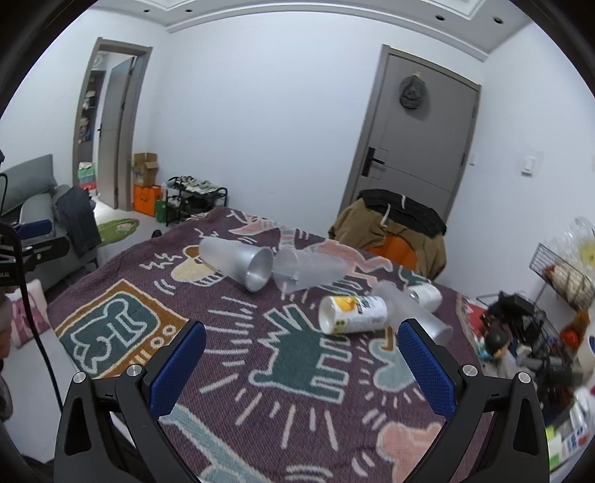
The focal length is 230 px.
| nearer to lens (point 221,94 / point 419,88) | point 419,88 |
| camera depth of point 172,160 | 6.7 feet |
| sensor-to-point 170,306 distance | 1.1 feet |
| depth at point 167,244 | 1.5 feet |
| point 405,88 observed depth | 4.0 feet |
